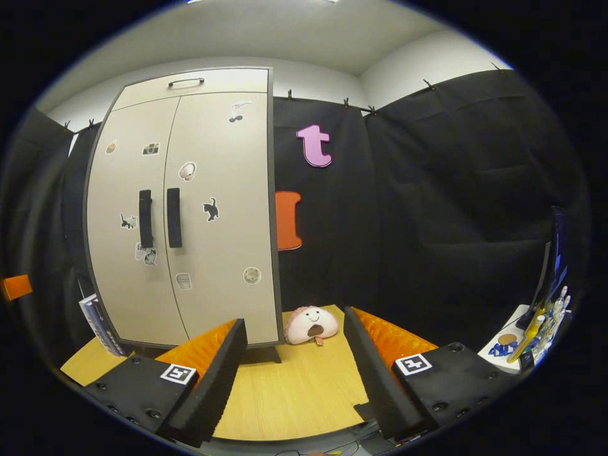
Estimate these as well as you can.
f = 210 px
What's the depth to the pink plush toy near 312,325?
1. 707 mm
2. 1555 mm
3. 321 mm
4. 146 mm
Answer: 1. 707 mm
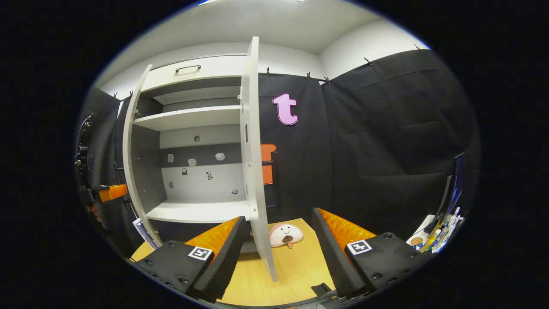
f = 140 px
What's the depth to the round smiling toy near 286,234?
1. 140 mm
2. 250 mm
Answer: 2. 250 mm
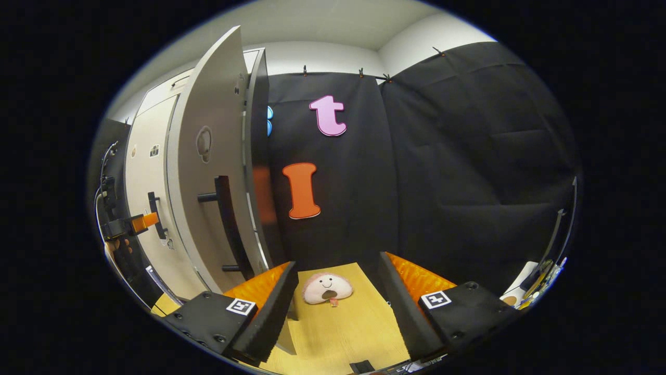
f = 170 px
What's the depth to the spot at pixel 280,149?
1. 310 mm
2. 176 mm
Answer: 1. 310 mm
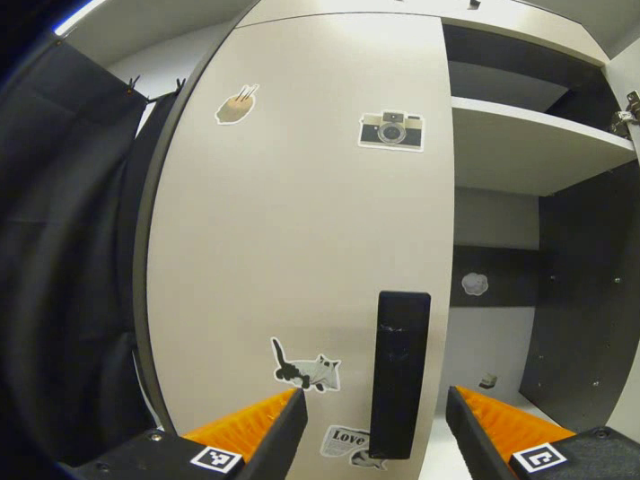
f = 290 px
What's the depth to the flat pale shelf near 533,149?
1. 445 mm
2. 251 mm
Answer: 2. 251 mm
